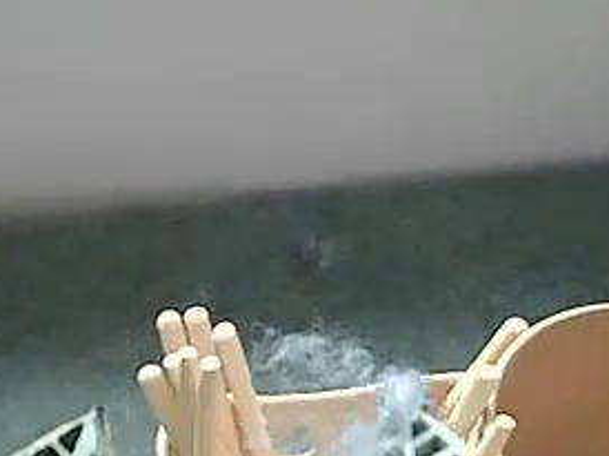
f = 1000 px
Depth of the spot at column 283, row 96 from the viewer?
18.6 in.

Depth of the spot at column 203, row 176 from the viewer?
19.7 in.

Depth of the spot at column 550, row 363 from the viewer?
9.9 in.

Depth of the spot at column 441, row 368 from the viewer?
17.9 in.

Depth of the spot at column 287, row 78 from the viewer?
18.4 in.

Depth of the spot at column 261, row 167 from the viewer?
19.9 in.

